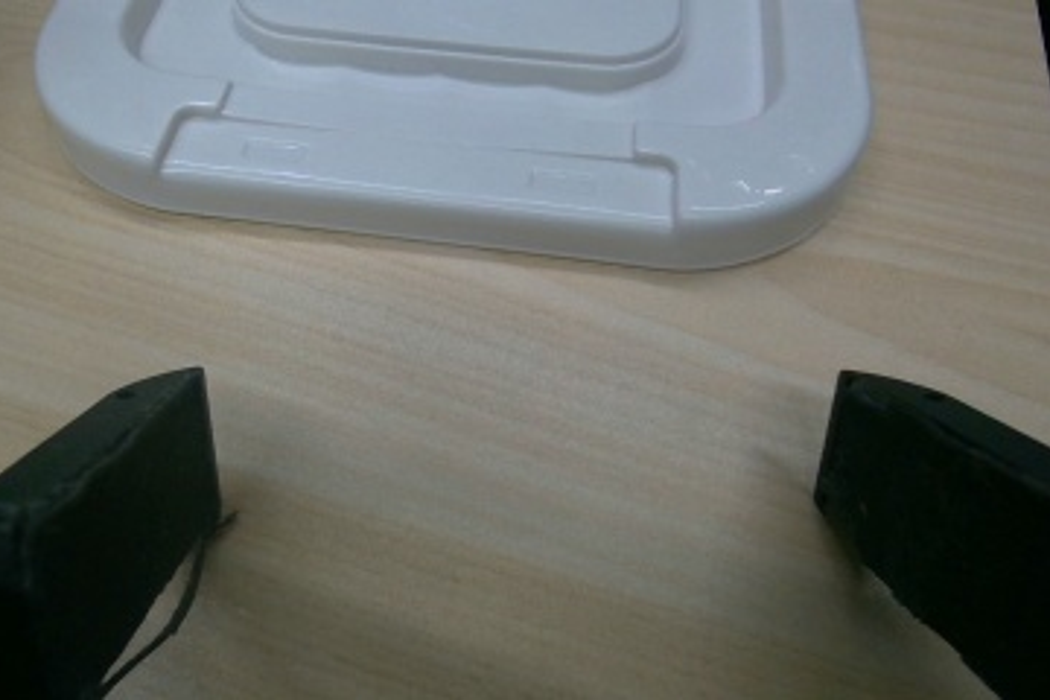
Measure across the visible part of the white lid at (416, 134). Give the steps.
Real size ≈ 14.7 cm
Edge pixels: (65, 134), (864, 134)
Size in the image = 864 - 65 = 799 px
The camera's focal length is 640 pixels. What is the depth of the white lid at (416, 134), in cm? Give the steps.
Distance = focal length * real size / size in the image = 640 * 14.7 / 799 = 11.8 cm
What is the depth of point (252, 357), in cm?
11.0
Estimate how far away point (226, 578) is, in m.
0.093
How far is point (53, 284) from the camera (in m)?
0.117
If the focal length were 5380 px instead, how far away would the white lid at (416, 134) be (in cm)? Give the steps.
Distance = focal length * real size / size in the image = 5380 * 14.7 / 799 = 99.0 cm
